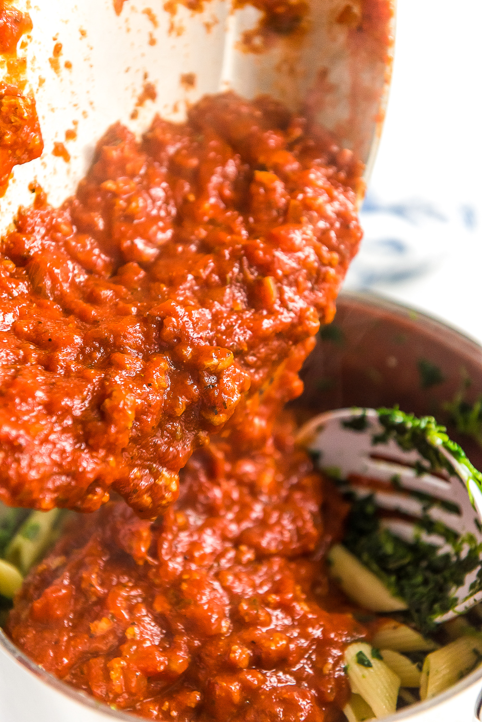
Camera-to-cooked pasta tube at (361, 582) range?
439 mm
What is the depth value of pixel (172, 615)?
385 mm
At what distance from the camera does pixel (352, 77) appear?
418 mm
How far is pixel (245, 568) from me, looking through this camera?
416 mm
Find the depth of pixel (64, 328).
351 mm
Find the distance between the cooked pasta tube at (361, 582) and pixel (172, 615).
96 mm
